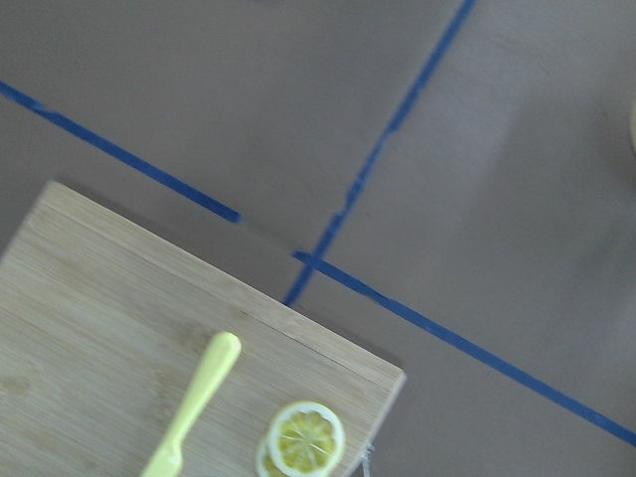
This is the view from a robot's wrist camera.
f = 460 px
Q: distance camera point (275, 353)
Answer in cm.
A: About 36.7 cm.
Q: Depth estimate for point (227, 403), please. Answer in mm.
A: Close to 363 mm.
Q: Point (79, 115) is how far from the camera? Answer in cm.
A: The depth is 38.8 cm.
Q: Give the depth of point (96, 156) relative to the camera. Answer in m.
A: It's 0.387 m away.
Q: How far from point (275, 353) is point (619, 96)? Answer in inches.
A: 14.5 in
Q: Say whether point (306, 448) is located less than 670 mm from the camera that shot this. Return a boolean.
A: true
